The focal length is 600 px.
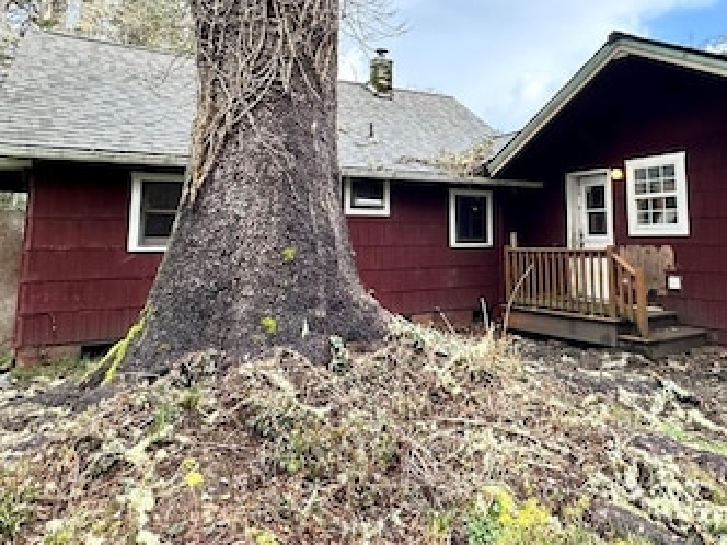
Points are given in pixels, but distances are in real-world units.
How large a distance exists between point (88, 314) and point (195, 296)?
4.33 m

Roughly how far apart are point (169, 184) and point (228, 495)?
5.85 meters

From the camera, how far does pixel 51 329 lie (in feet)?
24.5

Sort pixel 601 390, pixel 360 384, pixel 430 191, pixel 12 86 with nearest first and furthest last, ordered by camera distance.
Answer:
1. pixel 360 384
2. pixel 601 390
3. pixel 12 86
4. pixel 430 191

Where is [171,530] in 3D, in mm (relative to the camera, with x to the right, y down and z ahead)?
(-712, 962, 2641)

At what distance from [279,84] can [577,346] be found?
561cm

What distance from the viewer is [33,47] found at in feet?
28.9

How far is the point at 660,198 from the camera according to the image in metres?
7.92

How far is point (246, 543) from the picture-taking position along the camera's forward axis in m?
2.61

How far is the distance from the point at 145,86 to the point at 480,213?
5.66 meters

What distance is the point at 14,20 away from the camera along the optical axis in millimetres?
17131

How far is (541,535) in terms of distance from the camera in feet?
9.16

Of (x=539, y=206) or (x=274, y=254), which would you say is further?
(x=539, y=206)

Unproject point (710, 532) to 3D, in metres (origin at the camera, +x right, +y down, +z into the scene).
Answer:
(1.73, 1.26, 3.03)

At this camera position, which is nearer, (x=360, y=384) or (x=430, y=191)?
(x=360, y=384)

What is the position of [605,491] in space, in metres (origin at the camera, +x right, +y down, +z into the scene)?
(1.26, 1.09, 3.17)

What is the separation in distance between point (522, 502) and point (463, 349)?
4.54 ft

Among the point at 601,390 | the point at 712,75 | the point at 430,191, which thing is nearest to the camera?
the point at 601,390

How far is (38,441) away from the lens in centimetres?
339

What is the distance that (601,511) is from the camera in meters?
3.03

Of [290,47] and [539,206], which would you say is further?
[539,206]

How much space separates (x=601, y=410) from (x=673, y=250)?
446 cm

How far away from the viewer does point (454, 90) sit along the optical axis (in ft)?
45.3
